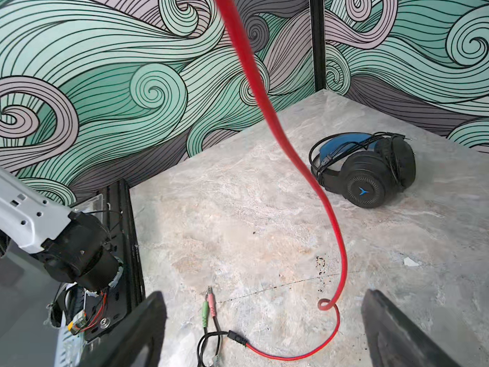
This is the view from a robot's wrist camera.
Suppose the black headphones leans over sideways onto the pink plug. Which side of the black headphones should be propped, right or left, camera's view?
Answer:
left
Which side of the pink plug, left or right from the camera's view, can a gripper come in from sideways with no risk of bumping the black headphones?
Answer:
left
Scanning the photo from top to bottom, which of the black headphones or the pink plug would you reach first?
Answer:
the black headphones
